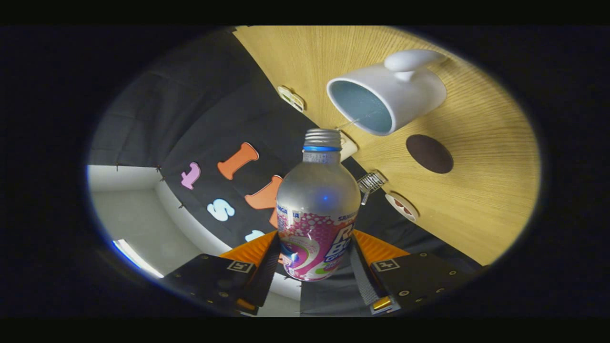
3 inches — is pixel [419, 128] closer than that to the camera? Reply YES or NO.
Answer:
NO.
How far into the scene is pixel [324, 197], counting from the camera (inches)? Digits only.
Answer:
4
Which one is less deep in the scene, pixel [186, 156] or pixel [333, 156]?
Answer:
pixel [333, 156]
